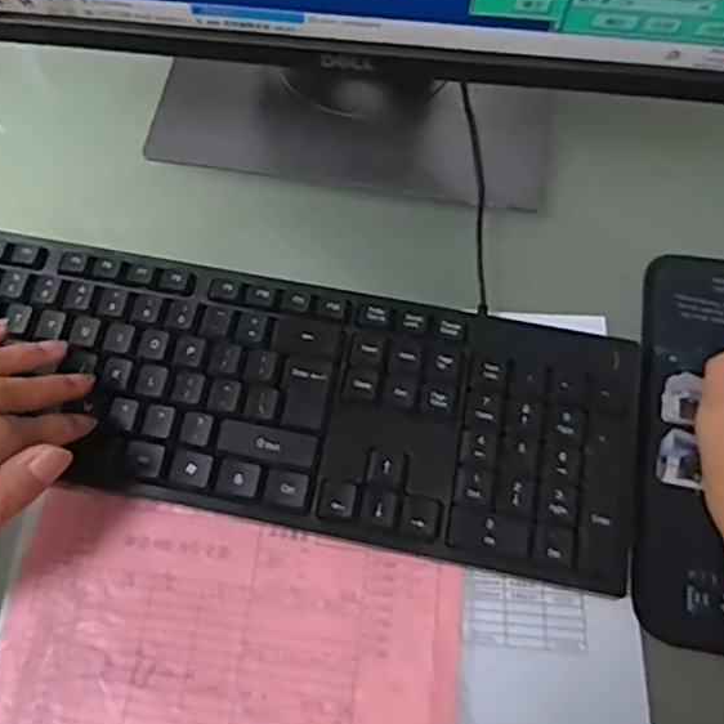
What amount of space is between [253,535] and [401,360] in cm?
11.3

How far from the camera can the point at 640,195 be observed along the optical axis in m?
0.534

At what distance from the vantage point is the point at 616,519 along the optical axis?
1.161 ft

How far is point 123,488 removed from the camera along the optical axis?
35.8 centimetres

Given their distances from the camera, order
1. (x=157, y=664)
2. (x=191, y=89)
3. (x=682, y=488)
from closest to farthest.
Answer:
1. (x=157, y=664)
2. (x=682, y=488)
3. (x=191, y=89)

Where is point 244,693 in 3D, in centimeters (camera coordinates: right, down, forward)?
(-5.4, 14.8, 33.8)

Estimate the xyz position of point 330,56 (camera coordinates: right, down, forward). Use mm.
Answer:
(-17, -157, 375)

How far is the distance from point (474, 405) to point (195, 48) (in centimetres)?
23.6

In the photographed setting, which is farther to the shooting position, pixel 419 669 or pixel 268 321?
pixel 268 321

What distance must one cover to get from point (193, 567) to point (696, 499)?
0.246 meters

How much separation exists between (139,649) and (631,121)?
0.439 metres

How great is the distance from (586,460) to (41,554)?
10.45 inches

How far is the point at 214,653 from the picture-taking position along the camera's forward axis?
34.4 centimetres

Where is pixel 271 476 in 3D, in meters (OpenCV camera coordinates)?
(-0.044, 0.054, 0.356)

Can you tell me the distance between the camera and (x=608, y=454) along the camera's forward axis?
0.365m

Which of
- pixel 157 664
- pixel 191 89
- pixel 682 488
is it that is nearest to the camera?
pixel 157 664

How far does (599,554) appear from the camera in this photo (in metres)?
0.349

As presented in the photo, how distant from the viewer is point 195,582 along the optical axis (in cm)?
35.6

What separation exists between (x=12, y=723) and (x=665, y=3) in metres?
0.435

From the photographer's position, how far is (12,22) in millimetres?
377

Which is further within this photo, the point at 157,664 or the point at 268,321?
the point at 268,321

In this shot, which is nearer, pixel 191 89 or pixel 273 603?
pixel 273 603

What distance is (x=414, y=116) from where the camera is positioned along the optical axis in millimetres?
464
